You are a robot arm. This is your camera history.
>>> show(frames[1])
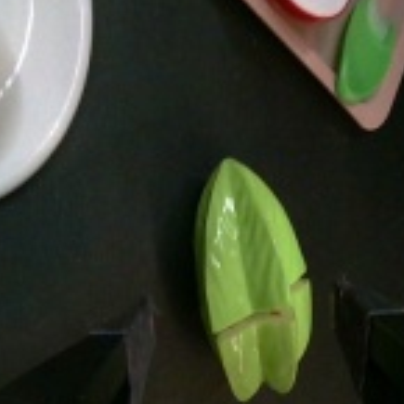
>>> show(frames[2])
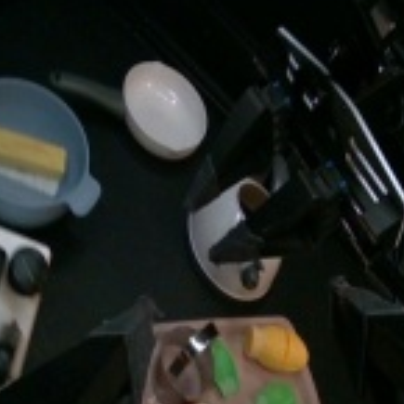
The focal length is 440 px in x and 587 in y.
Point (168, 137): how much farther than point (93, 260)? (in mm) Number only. 127
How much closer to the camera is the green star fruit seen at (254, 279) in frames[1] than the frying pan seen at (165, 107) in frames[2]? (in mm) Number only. 450
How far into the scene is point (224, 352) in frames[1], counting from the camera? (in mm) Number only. 157
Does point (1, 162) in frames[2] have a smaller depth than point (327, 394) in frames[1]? No
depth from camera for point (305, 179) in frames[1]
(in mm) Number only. 211
